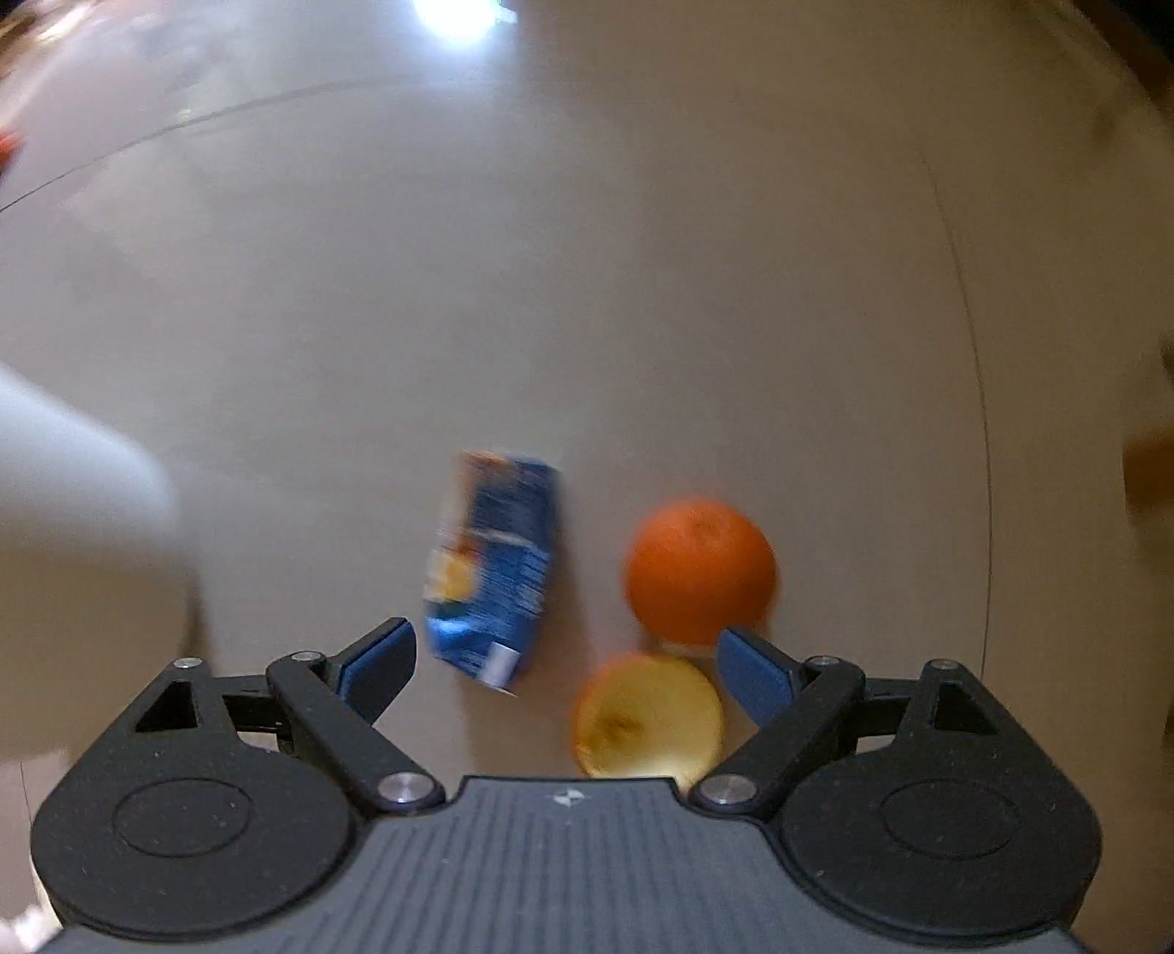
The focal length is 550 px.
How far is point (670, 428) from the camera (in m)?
0.299
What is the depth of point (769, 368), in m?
0.307
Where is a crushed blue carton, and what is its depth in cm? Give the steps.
Position in the image: (499, 525)
Edges: (468, 674), (510, 457)
Size in the image = √((510 − 468)² + (674 − 457)²) = 221 px
Actual size ≈ 10.2 cm
Depth = focal length × actual size ÷ size in the image = 550 × 10.2 ÷ 221 = 25.4 cm
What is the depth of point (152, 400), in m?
0.302
